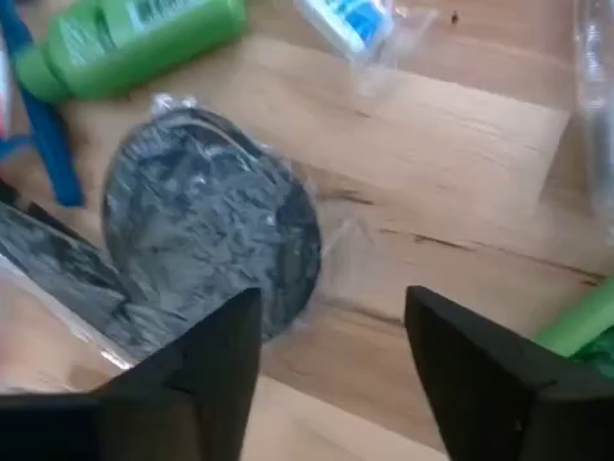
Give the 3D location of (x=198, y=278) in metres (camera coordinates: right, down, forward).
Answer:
(-0.039, 0.018, 0.150)

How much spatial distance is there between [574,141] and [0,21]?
0.824ft

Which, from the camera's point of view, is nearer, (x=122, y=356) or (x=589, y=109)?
(x=589, y=109)

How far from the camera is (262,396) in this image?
0.17m

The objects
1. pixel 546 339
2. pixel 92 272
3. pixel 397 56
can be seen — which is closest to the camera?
pixel 546 339

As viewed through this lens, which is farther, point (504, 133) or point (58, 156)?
point (58, 156)

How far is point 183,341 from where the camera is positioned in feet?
0.24

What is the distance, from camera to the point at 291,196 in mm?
139

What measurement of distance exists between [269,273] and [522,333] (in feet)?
0.31

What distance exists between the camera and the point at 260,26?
170 mm

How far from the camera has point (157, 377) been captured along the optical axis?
6.0 cm

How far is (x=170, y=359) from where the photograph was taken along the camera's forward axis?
0.07 metres

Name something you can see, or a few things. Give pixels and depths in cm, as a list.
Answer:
- round dark grey disc (211, 224): 14.5 cm

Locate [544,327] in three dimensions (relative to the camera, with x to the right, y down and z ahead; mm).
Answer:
(85, 34, 148)

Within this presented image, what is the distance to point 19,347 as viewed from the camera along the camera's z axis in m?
0.20

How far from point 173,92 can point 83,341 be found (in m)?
0.12

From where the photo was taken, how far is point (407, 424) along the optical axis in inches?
6.36

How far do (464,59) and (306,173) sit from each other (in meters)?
0.07
